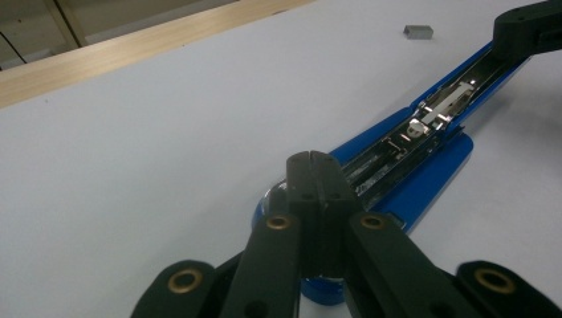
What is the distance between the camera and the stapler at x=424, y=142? 14.2 centimetres
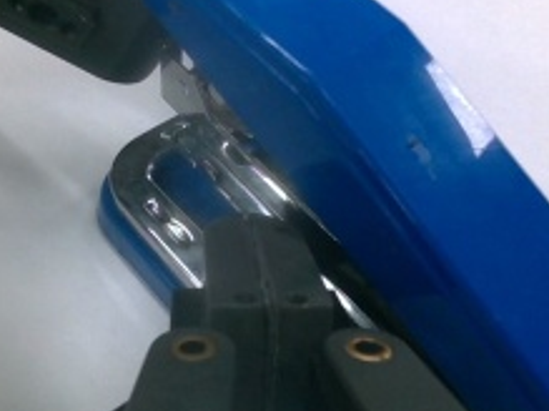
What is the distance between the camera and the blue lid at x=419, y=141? 8.4 centimetres
